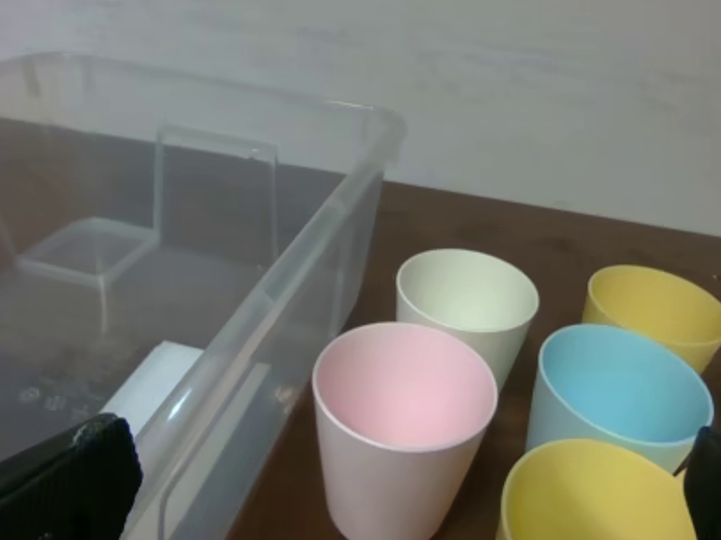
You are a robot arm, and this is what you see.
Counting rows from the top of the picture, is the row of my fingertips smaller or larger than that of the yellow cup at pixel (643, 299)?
Larger.
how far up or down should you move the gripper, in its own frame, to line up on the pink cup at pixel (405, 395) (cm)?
Down: 10.8 cm.
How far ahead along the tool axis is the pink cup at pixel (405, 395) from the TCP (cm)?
15.8 cm.
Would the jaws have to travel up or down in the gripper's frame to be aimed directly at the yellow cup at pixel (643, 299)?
Down.
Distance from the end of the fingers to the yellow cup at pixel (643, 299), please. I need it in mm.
296 mm.
